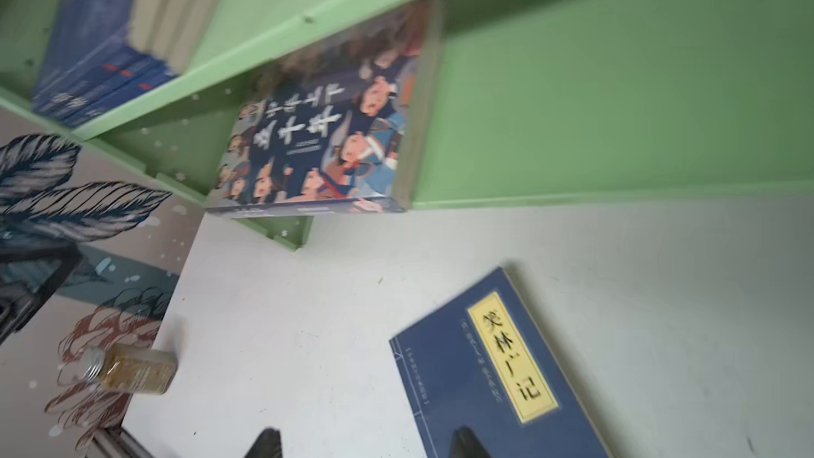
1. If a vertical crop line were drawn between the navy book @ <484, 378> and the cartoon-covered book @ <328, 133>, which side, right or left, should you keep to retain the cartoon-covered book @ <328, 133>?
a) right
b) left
b) left
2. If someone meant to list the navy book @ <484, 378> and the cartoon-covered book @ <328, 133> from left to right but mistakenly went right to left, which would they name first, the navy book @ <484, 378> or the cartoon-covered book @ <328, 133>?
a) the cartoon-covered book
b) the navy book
b) the navy book
